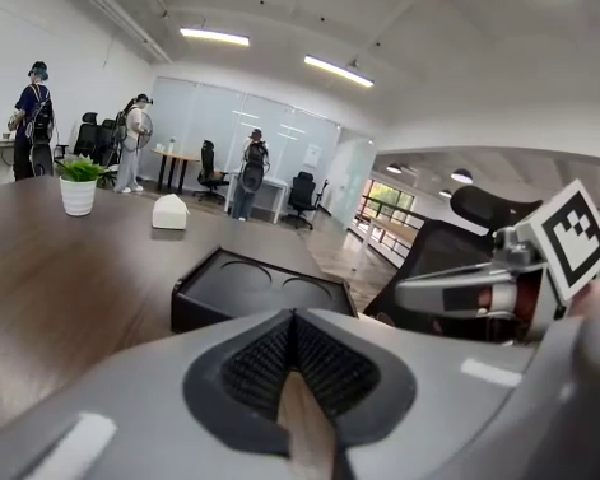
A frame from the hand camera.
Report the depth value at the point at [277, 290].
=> 28.4 cm
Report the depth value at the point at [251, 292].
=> 26.0 cm
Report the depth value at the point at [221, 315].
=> 20.7 cm
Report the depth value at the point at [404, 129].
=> 332.0 cm
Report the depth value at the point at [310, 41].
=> 250.0 cm
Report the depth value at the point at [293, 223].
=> 388.1 cm
